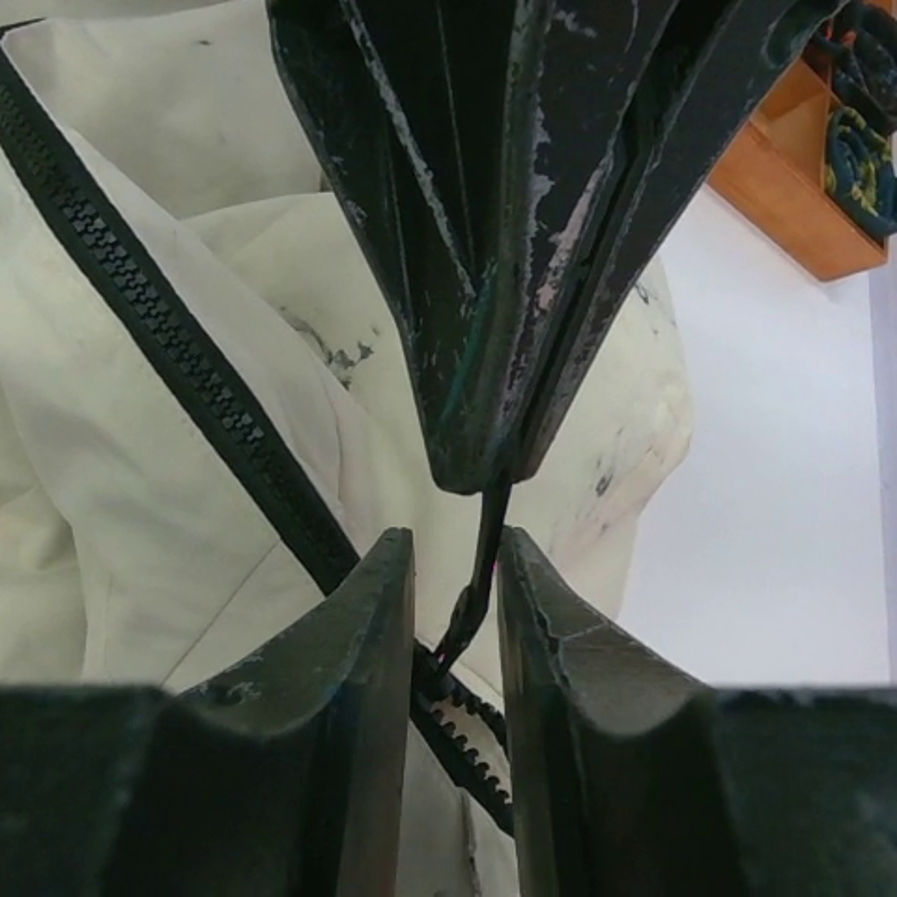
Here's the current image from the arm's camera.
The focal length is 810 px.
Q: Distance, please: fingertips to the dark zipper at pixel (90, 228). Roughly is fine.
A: Roughly 4 inches.
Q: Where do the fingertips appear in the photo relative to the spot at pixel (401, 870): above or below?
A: Above.
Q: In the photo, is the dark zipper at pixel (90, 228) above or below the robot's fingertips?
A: Above.
